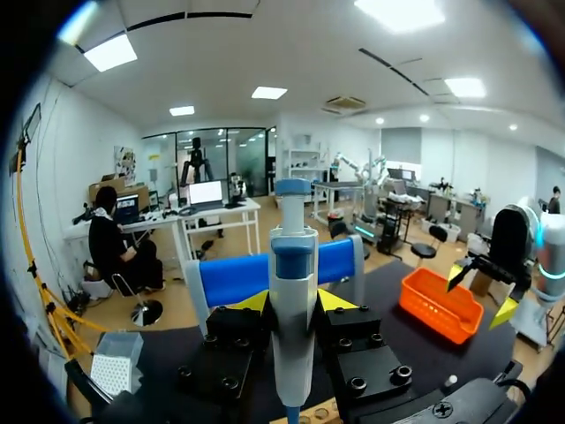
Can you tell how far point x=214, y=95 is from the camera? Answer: 290.2 centimeters
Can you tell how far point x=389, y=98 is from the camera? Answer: 273.9 centimeters
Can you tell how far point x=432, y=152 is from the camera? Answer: 389.9 centimeters
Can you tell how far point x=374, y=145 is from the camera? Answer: 564.0 centimeters
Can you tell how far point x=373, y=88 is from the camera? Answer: 246.4 centimeters
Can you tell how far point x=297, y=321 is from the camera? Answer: 8.4 centimeters
